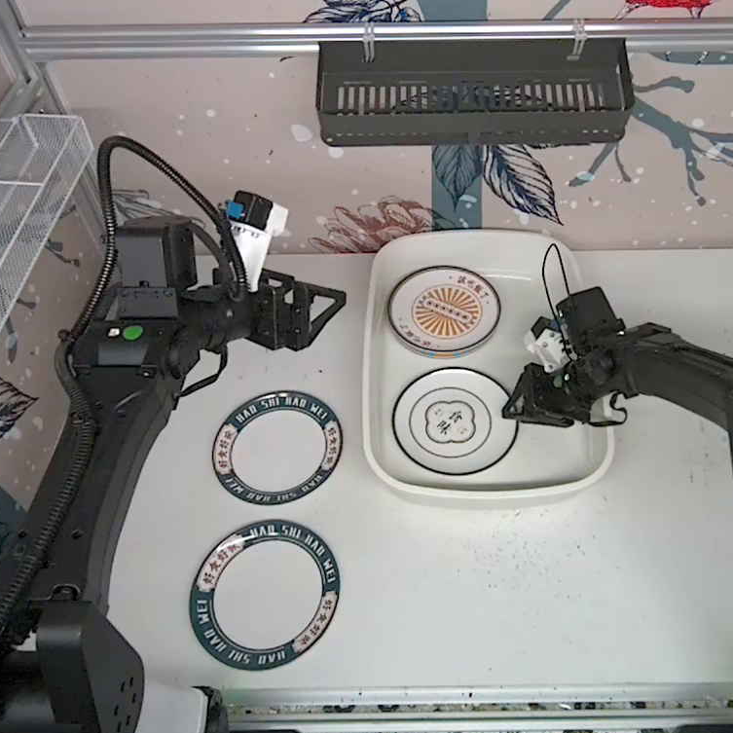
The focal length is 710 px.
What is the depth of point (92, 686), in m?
0.415
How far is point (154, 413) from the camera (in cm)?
54.1
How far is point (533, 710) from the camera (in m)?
0.808
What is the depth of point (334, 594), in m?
0.856
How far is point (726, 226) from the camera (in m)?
1.228
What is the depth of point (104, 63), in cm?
100.1
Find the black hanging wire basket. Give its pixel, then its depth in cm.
(369, 91), 95.6 cm
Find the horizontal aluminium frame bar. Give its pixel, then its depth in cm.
(348, 32), 93.8 cm
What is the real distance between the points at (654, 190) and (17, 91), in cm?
96.3
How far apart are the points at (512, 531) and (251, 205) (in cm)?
53.5
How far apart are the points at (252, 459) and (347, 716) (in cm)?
34.9
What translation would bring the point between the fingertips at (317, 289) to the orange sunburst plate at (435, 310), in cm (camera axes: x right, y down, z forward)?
13.4, 1.7, 34.9
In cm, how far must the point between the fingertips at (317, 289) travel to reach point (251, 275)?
9.9
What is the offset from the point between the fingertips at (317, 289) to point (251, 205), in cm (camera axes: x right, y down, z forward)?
-4.6, -7.5, -11.0
